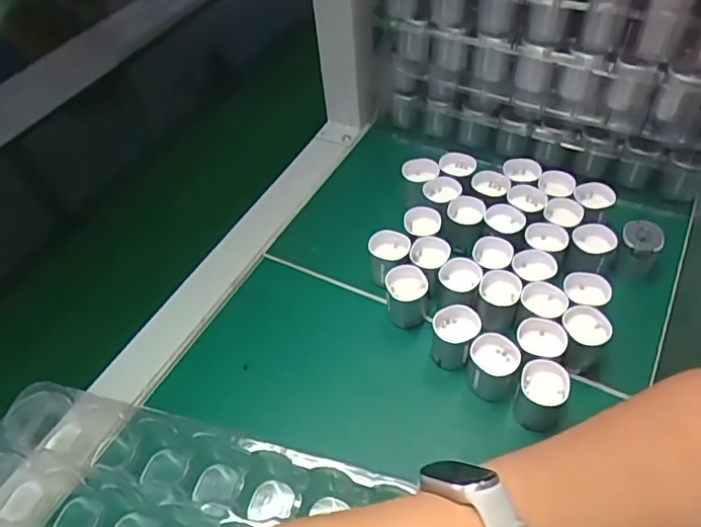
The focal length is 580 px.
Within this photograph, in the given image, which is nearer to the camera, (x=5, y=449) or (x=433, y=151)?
(x=5, y=449)

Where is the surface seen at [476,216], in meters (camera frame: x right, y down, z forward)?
(0.101, -0.037, 0.467)

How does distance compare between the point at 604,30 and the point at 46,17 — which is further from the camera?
the point at 46,17

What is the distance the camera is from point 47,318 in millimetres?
1295

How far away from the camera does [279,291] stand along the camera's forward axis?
461 millimetres

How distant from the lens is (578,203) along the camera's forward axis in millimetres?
446

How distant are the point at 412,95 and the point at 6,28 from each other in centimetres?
112.0

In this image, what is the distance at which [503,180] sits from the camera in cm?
47.6

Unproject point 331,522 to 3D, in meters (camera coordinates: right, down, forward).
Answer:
(-0.008, 0.106, 0.240)

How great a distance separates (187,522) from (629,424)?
0.258m

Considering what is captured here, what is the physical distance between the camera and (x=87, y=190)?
117.8cm

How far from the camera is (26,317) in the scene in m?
1.274

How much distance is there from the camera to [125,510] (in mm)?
348

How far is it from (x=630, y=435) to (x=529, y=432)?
78 millimetres

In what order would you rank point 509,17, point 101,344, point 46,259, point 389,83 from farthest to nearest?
1. point 101,344
2. point 46,259
3. point 389,83
4. point 509,17

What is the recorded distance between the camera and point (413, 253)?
43.3 cm

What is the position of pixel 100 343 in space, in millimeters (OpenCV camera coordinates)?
(-580, 185, 1365)

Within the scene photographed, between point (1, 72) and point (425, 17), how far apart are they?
1.197 m

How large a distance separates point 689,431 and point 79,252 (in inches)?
48.04

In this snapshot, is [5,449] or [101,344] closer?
[5,449]

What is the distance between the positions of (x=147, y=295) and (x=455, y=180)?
1021 mm

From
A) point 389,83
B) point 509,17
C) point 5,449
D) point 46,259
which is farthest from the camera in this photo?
point 46,259

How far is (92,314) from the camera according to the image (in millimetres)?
1327
